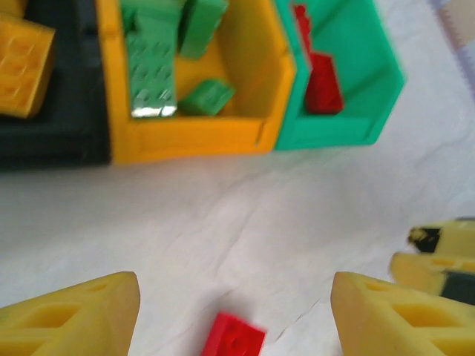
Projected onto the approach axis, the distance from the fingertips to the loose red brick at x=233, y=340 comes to 2.2 inches.
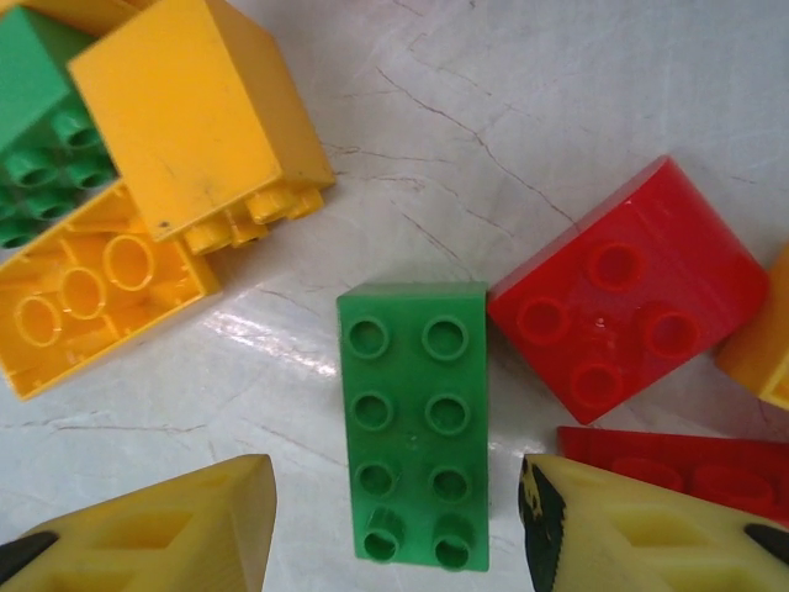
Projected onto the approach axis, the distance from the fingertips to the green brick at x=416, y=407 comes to 0.5 inches.
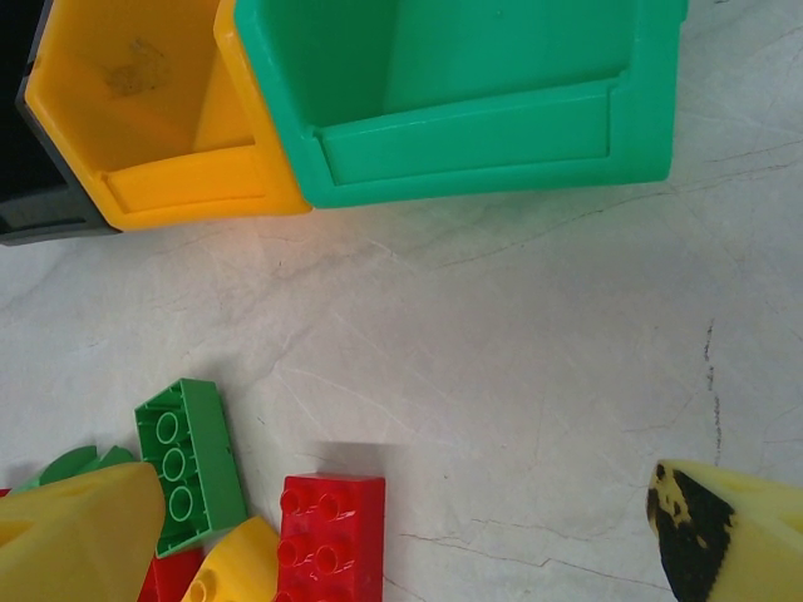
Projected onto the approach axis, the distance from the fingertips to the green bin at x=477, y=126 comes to 3.4 inches.
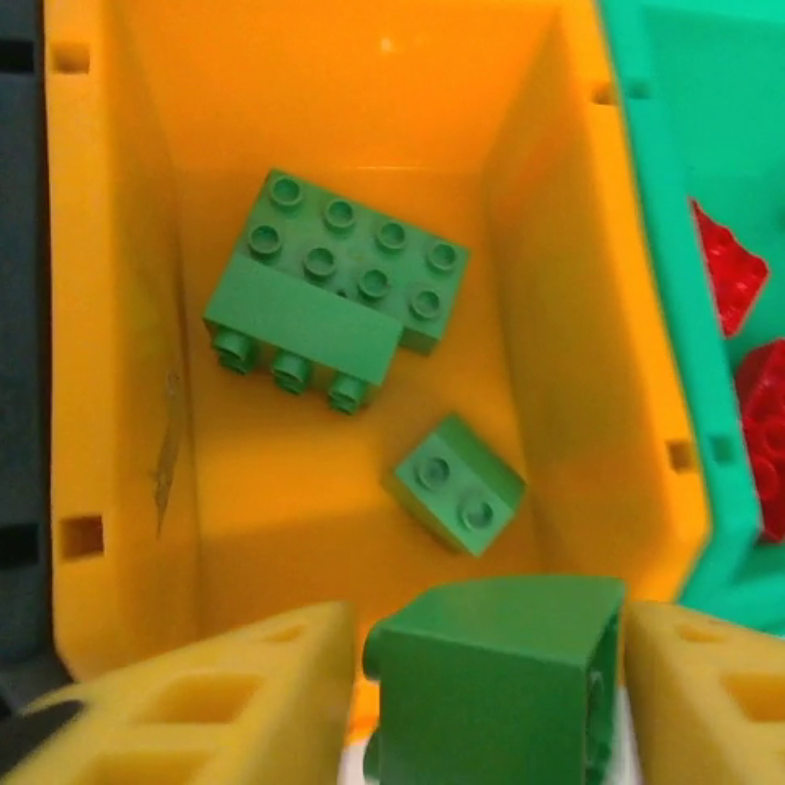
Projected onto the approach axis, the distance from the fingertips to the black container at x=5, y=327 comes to 1.3 inches.
